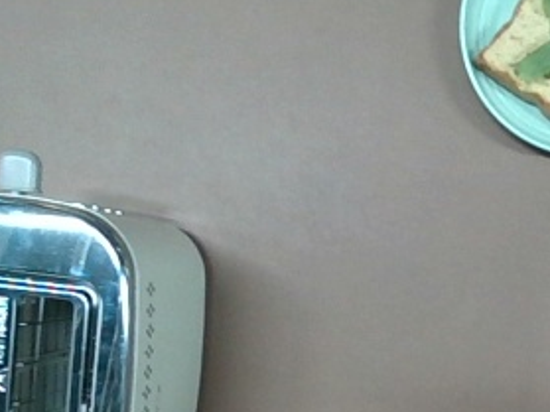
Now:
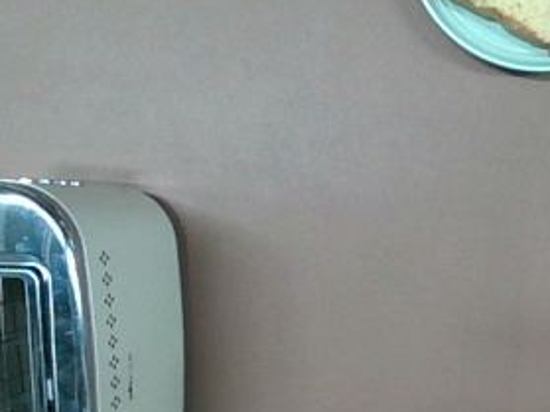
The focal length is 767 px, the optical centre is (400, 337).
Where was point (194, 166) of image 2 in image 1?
[230, 208]
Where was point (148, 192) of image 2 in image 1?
[183, 228]
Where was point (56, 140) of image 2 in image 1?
[95, 168]
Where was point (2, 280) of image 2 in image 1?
[44, 301]
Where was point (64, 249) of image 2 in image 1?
[118, 276]
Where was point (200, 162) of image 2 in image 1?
[236, 205]
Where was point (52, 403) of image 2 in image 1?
out of view
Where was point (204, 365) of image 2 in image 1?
[215, 403]
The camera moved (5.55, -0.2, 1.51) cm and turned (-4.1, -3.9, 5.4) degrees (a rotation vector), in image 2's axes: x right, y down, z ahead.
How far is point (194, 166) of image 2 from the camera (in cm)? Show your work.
Same point in image 1: (230, 208)
Lens distortion: small
Corrected for the turn = (230, 208) rotated by (4.1, 3.9, -5.4) degrees = (268, 167)
Disparity in x = 268 - 194 = 74 px
Pixels from centre = 268 - 400 = -132 px
Depth = (focal length × move right - pixels from centre × move ahead) / disparity = (767 × 5.55 - (-132) × 1.51) / 74 = (4256.85 - (-199.32)) / 74 = 4456.17 / 74 = 60.2 cm
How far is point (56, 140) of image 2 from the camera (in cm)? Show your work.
Same point in image 1: (95, 168)
Lens distortion: small
Corrected for the turn = (95, 168) rotated by (4.1, 3.9, -5.4) degrees = (132, 142)
Disparity in x = 132 - 56 = 76 px
Pixels from centre = 132 - 400 = -268 px
Depth = (focal length × move right - pixels from centre × move ahead) / disparity = (767 × 5.55 - (-268) × 1.51) / 76 = (4256.85 - (-404.68)) / 76 = 4661.53 / 76 = 61.3 cm
